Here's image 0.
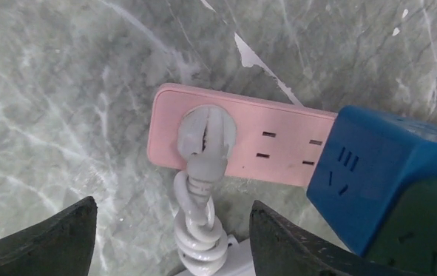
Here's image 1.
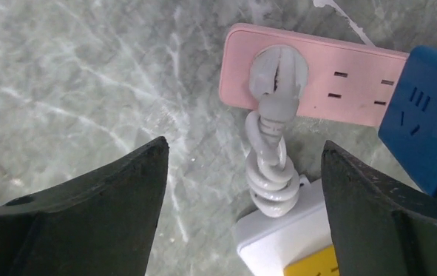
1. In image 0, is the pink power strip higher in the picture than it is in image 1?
No.
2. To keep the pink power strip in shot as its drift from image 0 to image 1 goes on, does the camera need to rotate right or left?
Right.
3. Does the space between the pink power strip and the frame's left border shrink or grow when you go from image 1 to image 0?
Shrink.
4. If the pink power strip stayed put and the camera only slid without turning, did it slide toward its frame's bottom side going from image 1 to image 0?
No.
